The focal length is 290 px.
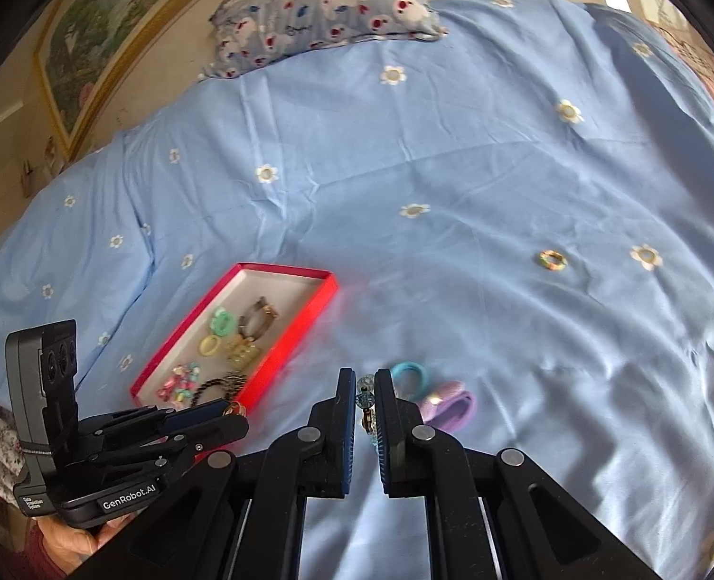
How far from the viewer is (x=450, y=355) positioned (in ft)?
0.765

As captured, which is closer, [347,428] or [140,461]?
[347,428]

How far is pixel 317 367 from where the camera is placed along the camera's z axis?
0.283 metres

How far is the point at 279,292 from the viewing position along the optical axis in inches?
16.07

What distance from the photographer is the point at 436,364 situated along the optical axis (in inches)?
9.20

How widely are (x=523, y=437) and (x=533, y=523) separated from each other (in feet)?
0.504

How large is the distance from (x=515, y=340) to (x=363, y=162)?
0.420 m

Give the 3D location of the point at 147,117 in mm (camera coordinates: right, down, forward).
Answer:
(-794, -663, 749)

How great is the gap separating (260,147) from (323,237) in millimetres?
278

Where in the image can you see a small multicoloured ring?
[552,259]

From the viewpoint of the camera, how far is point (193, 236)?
67.6 cm

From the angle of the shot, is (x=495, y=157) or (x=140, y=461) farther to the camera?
(x=495, y=157)

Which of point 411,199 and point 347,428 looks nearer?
point 347,428

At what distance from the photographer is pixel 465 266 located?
292mm

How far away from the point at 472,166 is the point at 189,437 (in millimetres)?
486

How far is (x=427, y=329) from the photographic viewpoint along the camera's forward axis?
0.862 feet

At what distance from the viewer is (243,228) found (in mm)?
600

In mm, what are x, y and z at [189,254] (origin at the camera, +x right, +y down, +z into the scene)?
(-442, -98, 678)
